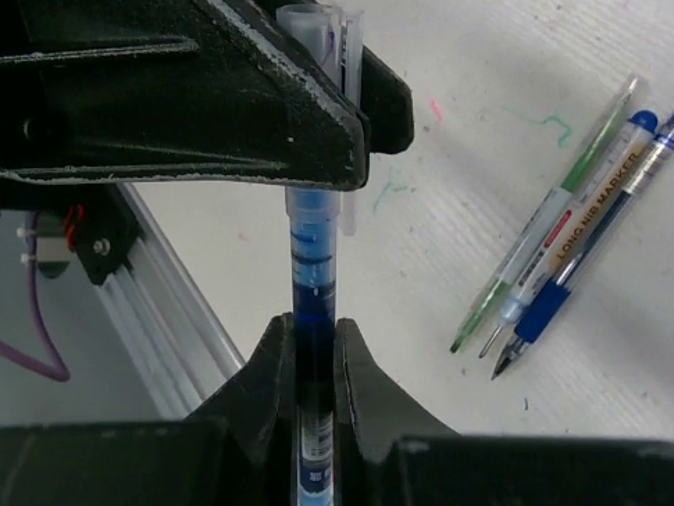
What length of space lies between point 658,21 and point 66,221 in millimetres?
431

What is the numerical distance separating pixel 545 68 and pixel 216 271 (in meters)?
0.236

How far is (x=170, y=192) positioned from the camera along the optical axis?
0.399m

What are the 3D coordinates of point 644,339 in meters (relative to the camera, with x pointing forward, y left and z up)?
(0.224, -0.124, -0.035)

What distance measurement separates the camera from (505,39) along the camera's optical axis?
0.255 metres

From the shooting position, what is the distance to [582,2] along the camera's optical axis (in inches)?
9.26

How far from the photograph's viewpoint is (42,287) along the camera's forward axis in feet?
1.658

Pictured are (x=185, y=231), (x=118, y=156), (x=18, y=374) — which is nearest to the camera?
(x=118, y=156)

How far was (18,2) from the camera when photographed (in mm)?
104

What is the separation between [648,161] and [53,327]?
483mm

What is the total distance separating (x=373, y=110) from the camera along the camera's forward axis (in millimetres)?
99

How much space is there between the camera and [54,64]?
9.8cm

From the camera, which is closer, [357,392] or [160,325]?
[357,392]

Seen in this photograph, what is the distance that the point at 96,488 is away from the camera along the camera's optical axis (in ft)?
0.104

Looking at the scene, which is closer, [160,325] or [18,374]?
[160,325]

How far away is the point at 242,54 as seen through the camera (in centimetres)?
8.9

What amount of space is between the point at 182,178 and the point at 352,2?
241mm

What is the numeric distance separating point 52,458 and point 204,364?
1.159 ft

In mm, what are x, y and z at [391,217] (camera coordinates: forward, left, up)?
(292, -29, 19)

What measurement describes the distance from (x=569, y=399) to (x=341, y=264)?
0.133 metres

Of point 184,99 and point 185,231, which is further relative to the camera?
point 185,231

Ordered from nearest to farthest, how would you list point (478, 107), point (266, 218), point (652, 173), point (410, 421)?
point (410, 421) → point (652, 173) → point (478, 107) → point (266, 218)

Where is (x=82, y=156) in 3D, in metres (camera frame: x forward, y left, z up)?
(0.109, 0.052, 0.020)
